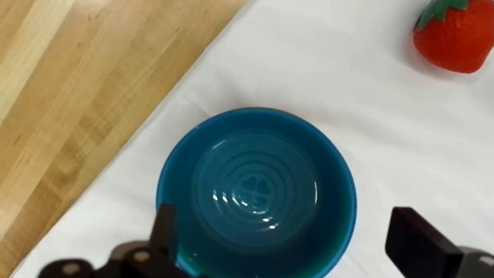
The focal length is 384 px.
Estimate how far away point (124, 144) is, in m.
0.31
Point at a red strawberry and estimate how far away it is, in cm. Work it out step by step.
Location: (461, 37)
Edge pixels: (425, 7), (492, 48)
Apparent span = sqrt((492 - 425)**2 + (48 - 7)**2) = 79 px
True span ~ 4.7 cm
Distance from the camera = focal length * true span / apparent span = 384 * 4.7 / 79 = 22.8 cm
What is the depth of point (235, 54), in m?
0.28
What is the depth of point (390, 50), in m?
0.27
